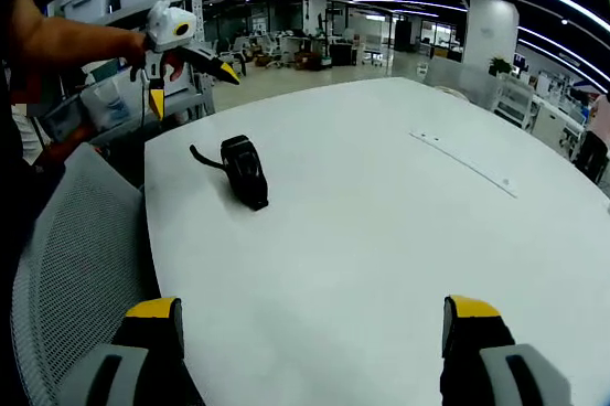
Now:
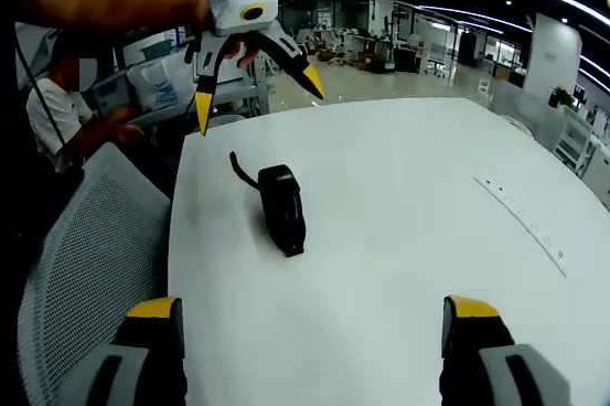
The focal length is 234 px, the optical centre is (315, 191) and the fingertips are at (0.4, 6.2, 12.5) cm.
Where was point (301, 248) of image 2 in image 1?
[266, 201]
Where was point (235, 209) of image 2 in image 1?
[202, 186]
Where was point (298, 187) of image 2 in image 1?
[255, 150]
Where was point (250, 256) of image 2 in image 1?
[222, 217]
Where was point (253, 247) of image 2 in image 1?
[222, 209]
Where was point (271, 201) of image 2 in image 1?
[234, 163]
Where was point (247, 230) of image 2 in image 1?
[215, 198]
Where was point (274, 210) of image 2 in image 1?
[237, 170]
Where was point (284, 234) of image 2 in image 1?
[248, 192]
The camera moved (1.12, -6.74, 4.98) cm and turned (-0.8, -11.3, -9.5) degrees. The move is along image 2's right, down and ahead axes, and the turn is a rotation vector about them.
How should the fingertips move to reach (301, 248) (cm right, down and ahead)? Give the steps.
In image 1: (266, 201)
Lens distortion: small
Without the rotation = (266, 201) rotated by (0.8, 11.3, 9.5) degrees = (312, 193)
Parallax in y = 193 − 248 = -55 px
Pixels from centre = 193 − 191 = 2 px
Depth = (focal length × move down − pixels from centre × move ahead) ÷ parallax = (234 × (-6.74) − 2 × 4.98) ÷ (-55) = (-1577.16 − 9.96) ÷ (-55) = -1587.12 ÷ (-55) = 28.9 cm
Right of the camera ≈ -1.7 cm
Down from the camera ≈ 7.2 cm
From the fingertips = (right, down, depth) − fingertips = (-1.7, 7.2, 28.9) − (0.4, 6.2, 12.5) = (-2.1, 1.0, 16.4) cm
Between the fingers? no
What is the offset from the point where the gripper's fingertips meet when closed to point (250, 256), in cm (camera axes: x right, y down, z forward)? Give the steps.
In image 1: (222, 217)
Lens distortion: small
Without the rotation = (222, 217) rotated by (0.8, 11.3, 9.5) degrees = (270, 201)
Parallax in y = 201 − 256 = -55 px
Pixels from centre = 201 − 191 = 10 px
Depth = (focal length × move down − pixels from centre × move ahead) ÷ parallax = (234 × (-6.74) − 10 × 4.98) ÷ (-55) = (-1577.16 − 49.8) ÷ (-55) = -1626.96 ÷ (-55) = 29.6 cm
Right of the camera ≈ -8.6 cm
Down from the camera ≈ 8.7 cm
From the fingertips = (right, down, depth) − fingertips = (-8.6, 8.7, 29.6) − (0.4, 6.2, 12.5) = (-9.0, 2.5, 17.1) cm
Between the fingers? no
